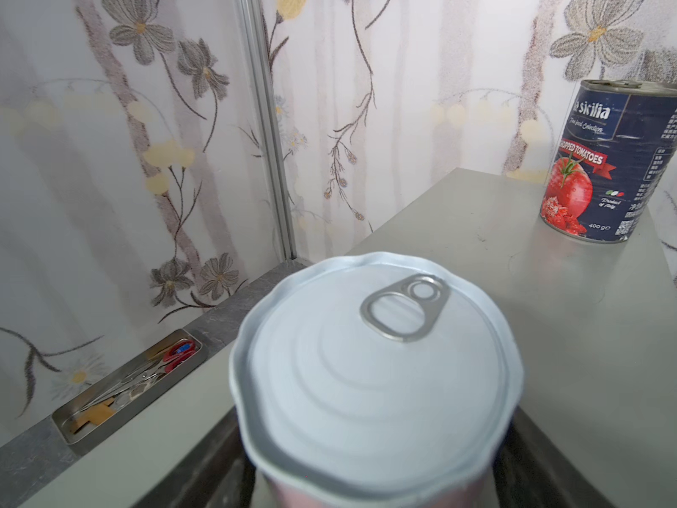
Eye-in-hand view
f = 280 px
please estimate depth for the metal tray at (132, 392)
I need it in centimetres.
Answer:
Looking through the camera, the metal tray at (132, 392) is about 54.1 centimetres away.
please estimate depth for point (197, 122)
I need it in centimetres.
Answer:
Looking through the camera, point (197, 122) is about 60.9 centimetres away.
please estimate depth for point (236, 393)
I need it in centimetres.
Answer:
Looking through the camera, point (236, 393) is about 7.4 centimetres away.
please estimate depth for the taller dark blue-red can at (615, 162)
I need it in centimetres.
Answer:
Looking through the camera, the taller dark blue-red can at (615, 162) is about 18.4 centimetres away.
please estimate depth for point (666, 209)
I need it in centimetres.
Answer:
Looking through the camera, point (666, 209) is about 33.4 centimetres away.
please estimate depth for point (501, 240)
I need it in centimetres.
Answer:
Looking through the camera, point (501, 240) is about 22.6 centimetres away.
